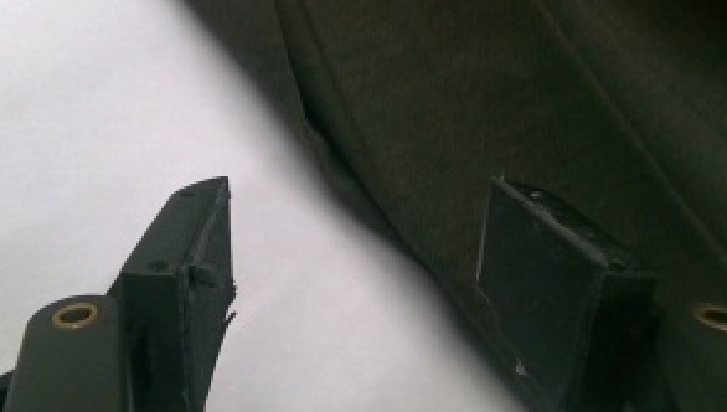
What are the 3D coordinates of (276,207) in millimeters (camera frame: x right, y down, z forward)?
(-29, 0, 178)

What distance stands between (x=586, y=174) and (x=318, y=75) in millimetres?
93

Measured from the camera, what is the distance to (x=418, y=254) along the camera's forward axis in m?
0.186

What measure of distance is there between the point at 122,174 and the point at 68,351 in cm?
11.3

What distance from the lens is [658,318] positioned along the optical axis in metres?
0.075

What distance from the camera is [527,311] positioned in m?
0.092

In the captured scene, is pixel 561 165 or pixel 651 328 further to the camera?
pixel 561 165

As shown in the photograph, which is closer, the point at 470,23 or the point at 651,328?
the point at 651,328

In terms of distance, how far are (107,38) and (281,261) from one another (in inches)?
4.07

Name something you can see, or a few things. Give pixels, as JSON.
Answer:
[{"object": "garment", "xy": [544, 65]}]

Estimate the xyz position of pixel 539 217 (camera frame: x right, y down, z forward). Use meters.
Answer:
(0.028, 0.002, 0.090)

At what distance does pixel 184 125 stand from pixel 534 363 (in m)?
0.137

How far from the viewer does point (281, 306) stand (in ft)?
0.529

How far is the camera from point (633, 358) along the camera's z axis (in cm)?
7.7

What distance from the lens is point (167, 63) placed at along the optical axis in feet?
0.620

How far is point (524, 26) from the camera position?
0.177 m

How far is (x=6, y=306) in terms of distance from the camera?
0.129 m
